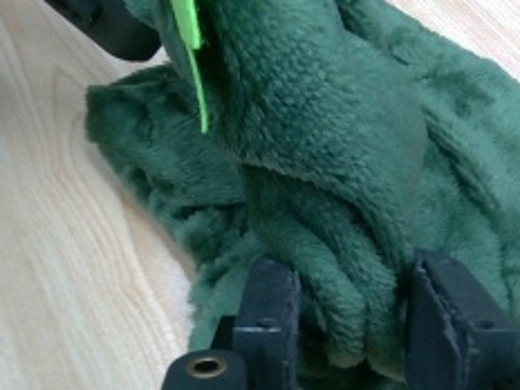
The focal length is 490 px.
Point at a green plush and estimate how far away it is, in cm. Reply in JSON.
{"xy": [379, 151], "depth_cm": 9.0}
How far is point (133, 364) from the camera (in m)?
0.15
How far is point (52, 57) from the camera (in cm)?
21.2
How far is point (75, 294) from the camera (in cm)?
16.0
